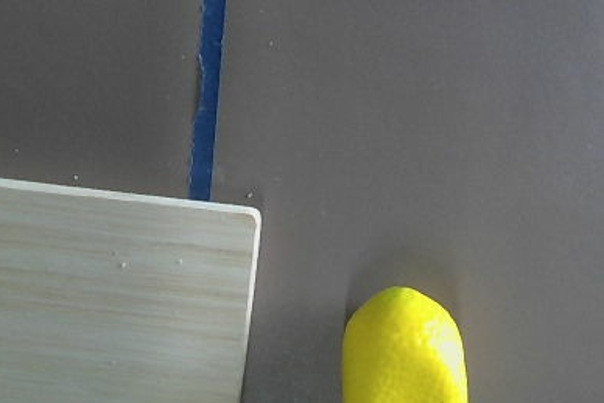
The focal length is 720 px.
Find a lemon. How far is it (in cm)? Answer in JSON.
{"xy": [403, 346], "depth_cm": 29.1}
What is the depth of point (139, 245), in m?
0.32
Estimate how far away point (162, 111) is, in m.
0.33
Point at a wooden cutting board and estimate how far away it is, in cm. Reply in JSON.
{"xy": [53, 333], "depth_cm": 31.5}
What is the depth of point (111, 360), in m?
0.32
